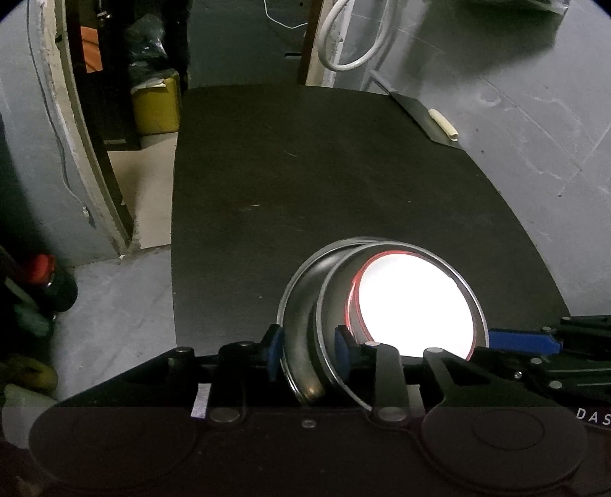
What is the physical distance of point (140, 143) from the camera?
136.0 centimetres

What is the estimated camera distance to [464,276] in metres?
0.277

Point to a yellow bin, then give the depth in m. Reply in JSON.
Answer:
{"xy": [156, 103], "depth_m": 1.220}

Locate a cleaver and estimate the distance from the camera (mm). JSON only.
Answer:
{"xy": [424, 114], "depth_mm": 484}

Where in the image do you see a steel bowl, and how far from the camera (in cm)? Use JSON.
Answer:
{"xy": [332, 290], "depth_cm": 17.1}

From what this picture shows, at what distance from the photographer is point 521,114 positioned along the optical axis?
1.021ft

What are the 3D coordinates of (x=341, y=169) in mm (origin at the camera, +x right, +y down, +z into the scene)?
(40, -114, 333)

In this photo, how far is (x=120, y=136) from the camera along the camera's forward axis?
1226 millimetres

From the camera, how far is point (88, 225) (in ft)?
2.638

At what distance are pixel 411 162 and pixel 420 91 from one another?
0.938 feet

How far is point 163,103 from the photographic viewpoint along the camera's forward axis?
1243 mm

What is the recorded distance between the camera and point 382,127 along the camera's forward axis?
0.421m

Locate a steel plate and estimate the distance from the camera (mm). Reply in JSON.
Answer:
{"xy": [301, 306], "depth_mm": 184}

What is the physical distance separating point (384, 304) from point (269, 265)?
4.54 inches

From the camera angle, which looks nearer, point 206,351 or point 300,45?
point 206,351

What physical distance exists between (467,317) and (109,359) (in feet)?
3.479

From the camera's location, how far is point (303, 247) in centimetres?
25.9

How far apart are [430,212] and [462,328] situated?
0.199m

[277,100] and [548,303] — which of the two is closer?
[548,303]

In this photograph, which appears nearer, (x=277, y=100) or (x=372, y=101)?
(x=277, y=100)

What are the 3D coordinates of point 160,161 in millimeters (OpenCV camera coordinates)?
(-791, -544, 1312)

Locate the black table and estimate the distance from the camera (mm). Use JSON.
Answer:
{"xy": [305, 183], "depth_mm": 307}
